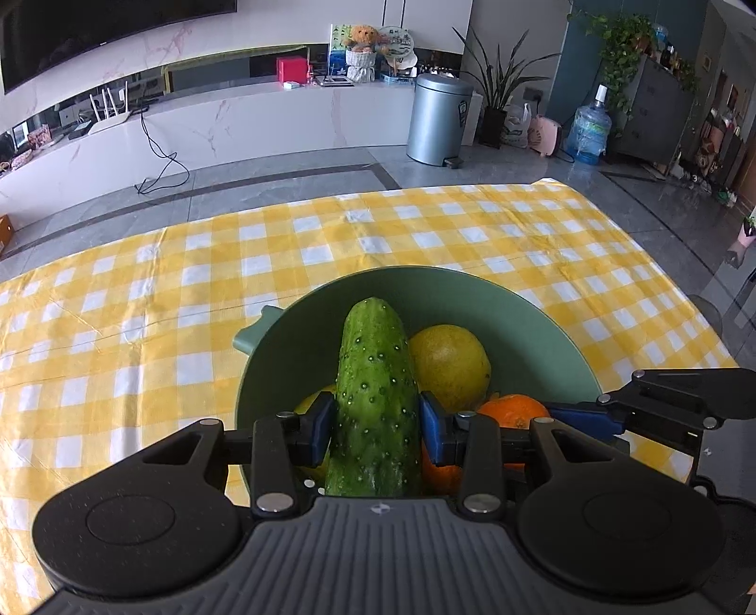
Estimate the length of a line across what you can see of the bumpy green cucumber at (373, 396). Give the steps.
True size ≈ 3.0 cm
Edges: (336, 396), (417, 398)
Size in pixels = √((417 - 336)² + (398 - 396)²) = 81 px
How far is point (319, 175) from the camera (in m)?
1.285
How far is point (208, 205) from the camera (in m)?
1.105
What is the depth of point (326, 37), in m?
1.243
